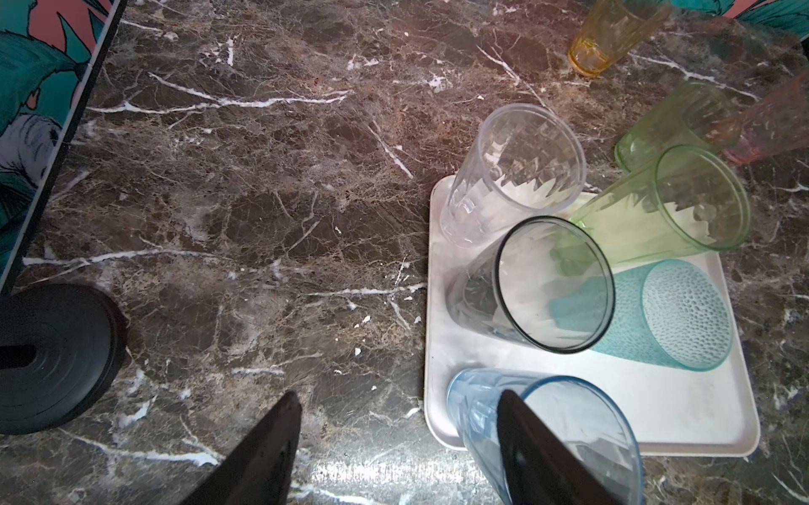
what in-plane offset gets the end effector aligned with the tray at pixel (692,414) in the wrist cam view
(in centimetres)

33.3 cm right, 21.6 cm down

Camera view: the tall translucent green tapered tumbler at pixel (641,216) left or right of the gripper?

Right

remaining fingertip advance to the tray in centimetres?

14.1 cm

Is the fingertip distance to the black round disc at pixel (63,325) shorter than 40 cm? Reply YES or NO.

YES

Along the tool's pointing axis, how far past the tip is the tall translucent green tapered tumbler at pixel (641,216) in centimetres?

14.9 cm

